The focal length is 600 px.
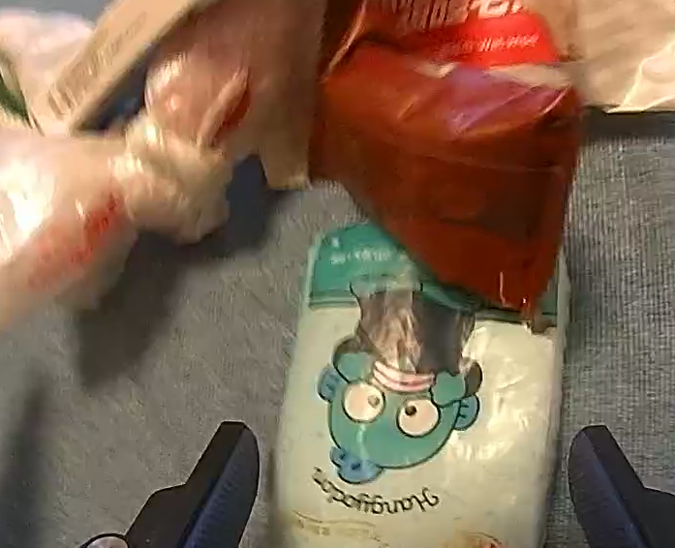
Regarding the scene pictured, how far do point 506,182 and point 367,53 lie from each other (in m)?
0.042

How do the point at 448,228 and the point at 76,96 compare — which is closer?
the point at 448,228

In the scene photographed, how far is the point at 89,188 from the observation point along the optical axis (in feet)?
0.419

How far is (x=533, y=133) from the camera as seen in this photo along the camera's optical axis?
0.284 feet

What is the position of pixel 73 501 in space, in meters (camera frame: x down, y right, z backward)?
(0.064, -0.078, -0.151)

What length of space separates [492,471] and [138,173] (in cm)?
10.0

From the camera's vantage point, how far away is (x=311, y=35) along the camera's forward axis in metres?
0.131

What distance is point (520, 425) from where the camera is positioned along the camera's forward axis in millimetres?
106

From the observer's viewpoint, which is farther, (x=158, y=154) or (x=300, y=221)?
(x=300, y=221)

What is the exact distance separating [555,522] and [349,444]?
48mm

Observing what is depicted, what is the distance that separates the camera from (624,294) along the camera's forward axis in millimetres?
123

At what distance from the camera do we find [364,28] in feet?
0.383

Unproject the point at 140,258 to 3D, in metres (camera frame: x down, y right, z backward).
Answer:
(-0.004, -0.057, -0.166)

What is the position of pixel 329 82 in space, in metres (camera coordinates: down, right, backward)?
(-0.038, -0.002, -0.115)

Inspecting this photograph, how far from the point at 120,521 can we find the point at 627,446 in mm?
130

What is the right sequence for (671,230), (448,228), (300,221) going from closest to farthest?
(448,228) → (671,230) → (300,221)

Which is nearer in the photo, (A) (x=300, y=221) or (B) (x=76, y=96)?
(B) (x=76, y=96)

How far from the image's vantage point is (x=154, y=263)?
0.537 feet

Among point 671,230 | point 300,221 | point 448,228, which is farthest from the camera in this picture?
point 300,221

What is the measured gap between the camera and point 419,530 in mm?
105

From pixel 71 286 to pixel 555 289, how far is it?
11.0cm

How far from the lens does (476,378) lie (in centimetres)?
11.1

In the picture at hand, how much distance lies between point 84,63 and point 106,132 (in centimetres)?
1.8
